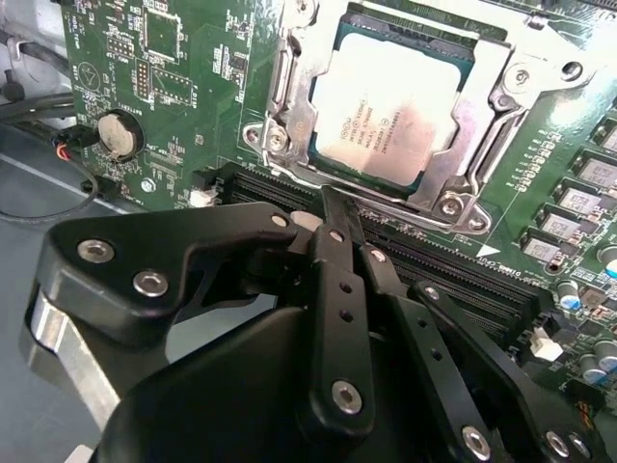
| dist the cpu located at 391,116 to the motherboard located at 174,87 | 9.4 centimeters |
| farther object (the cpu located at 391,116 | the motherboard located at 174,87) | the motherboard |
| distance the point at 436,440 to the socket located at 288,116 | 11.4 centimeters |
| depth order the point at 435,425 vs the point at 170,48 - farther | the point at 170,48 |
